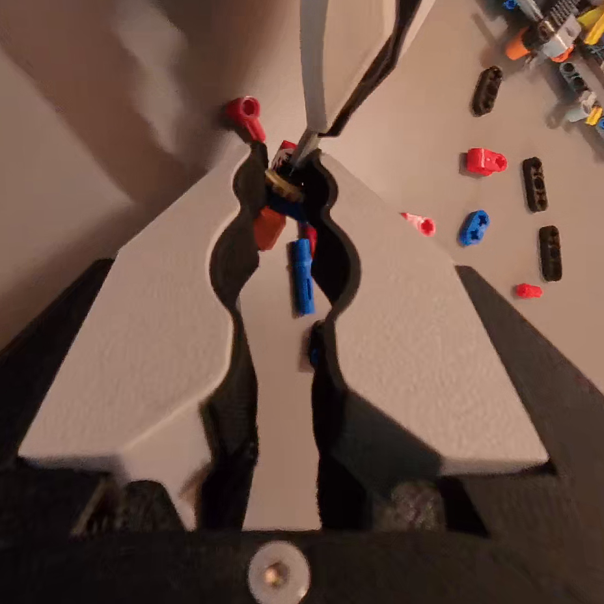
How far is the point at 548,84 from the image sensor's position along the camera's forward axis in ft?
0.756

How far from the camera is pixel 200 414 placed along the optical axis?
0.072 m

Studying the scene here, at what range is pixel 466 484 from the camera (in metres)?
0.067

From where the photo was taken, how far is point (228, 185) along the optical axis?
112 millimetres

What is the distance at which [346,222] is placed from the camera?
0.340 ft

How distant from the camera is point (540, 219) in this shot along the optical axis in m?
0.226

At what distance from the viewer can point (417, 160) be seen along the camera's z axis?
0.195 meters

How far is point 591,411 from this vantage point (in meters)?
0.075

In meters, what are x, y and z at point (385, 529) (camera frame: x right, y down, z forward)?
(0.009, 0.023, 0.062)

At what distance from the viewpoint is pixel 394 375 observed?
0.077 metres
